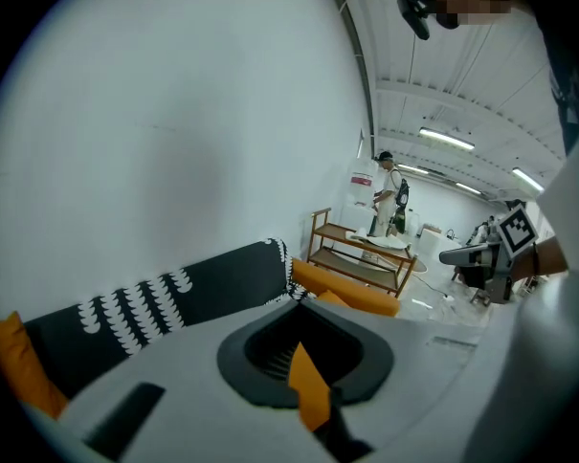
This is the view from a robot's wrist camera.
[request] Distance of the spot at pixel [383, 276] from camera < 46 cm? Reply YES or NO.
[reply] NO.
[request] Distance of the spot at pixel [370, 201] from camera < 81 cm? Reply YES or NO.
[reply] NO.
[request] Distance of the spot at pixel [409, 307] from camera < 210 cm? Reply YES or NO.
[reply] YES.
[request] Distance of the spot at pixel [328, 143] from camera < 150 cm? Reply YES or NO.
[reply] YES.
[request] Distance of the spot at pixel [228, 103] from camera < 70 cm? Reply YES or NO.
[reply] YES.
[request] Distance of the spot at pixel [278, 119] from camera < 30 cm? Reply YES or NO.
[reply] NO.
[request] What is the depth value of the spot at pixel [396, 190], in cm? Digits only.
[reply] 164.5
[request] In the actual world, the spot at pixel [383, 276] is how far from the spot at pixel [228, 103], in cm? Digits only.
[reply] 120.8
